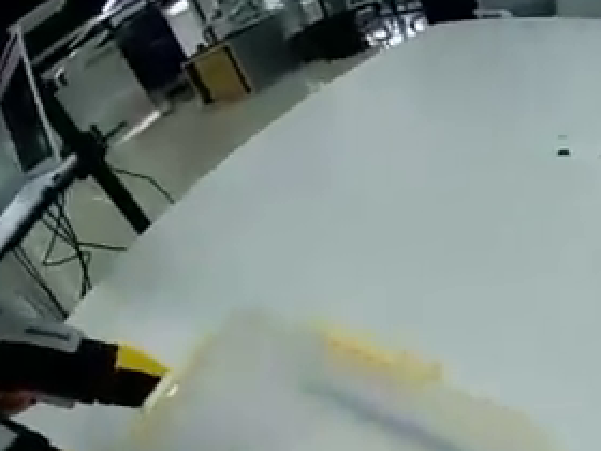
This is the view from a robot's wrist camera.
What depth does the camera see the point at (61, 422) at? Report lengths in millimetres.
~379mm

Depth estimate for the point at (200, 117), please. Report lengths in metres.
~5.110m

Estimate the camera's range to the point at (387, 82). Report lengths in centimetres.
~69.7cm

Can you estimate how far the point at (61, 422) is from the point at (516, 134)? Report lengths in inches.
~20.7in

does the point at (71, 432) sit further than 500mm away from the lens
no

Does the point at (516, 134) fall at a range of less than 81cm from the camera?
yes

